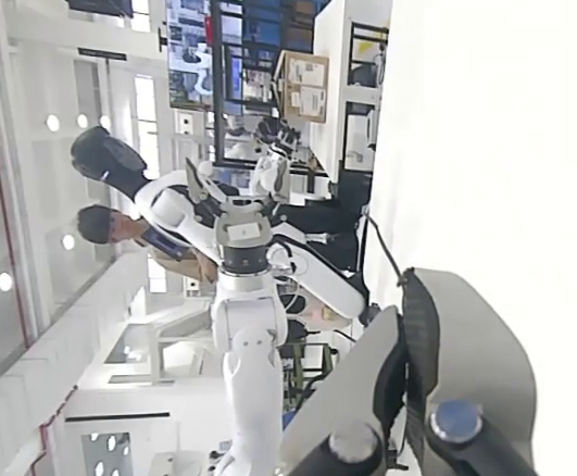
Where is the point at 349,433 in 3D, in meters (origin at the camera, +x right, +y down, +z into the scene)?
(0.011, 0.034, 0.082)

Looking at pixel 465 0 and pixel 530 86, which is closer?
pixel 530 86

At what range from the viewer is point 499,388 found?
0.273ft

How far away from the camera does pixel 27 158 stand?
6.123m

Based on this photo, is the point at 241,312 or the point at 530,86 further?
the point at 241,312

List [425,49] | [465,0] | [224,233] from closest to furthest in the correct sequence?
1. [465,0]
2. [425,49]
3. [224,233]

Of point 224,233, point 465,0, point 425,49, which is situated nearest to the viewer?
point 465,0

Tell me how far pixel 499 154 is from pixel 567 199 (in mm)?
107

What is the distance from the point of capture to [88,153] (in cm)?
214.5

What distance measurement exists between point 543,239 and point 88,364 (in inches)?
262.91

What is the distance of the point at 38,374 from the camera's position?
220.09 inches

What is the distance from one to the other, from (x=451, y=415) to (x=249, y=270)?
0.637 metres

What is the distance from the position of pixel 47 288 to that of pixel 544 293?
21.197 ft

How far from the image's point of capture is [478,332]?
3.69 inches

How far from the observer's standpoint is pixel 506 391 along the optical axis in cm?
8.2

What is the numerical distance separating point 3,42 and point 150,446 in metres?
4.460

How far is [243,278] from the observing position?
2.337ft

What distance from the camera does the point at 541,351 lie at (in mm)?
289

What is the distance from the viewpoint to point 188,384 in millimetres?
6187

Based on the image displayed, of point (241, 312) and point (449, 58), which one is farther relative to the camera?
point (241, 312)

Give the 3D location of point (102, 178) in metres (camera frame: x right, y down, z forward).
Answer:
(-0.666, -0.202, 2.183)

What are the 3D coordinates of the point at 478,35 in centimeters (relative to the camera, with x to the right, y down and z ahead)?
(17.5, -17.8, 43.8)

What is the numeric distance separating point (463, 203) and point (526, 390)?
0.392 meters
